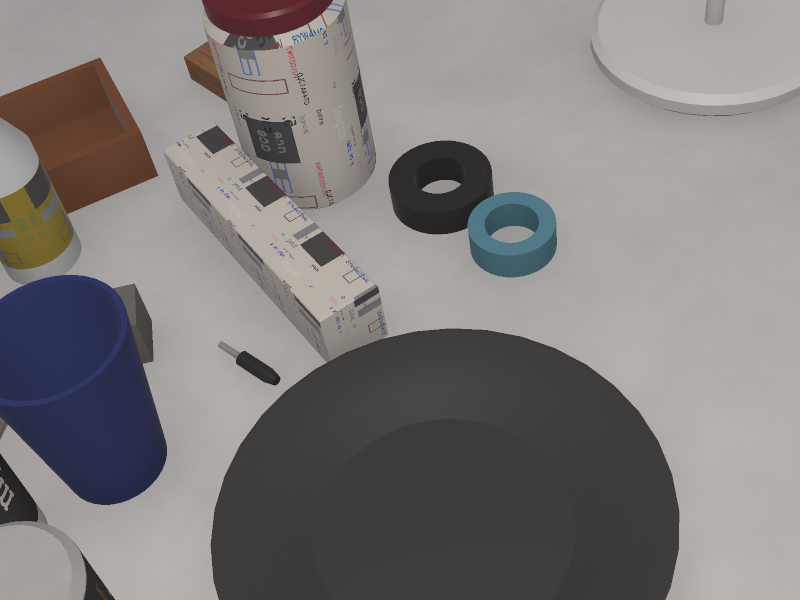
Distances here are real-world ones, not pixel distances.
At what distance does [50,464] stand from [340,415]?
0.15 meters

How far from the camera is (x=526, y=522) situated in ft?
1.79

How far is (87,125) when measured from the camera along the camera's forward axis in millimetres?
796

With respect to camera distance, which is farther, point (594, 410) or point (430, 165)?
point (430, 165)

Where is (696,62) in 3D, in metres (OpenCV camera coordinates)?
(0.194, -0.155, 0.733)

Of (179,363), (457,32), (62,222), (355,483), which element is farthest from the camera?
(457,32)

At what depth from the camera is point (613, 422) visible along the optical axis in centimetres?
56.2

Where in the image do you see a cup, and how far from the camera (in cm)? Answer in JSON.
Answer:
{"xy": [94, 415], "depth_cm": 52.3}

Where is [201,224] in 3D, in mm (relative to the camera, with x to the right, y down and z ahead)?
(-127, -48, 719)

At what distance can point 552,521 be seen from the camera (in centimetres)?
54.5

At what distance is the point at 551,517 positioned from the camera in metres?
0.55

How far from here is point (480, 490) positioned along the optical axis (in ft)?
1.84

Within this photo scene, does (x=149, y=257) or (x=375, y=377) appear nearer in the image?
(x=375, y=377)

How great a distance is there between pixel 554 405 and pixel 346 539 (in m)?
0.13

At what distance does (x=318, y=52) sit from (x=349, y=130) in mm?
65

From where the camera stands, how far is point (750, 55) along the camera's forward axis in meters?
0.73

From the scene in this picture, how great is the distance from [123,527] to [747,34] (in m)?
0.50

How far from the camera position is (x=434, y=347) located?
1.990 feet
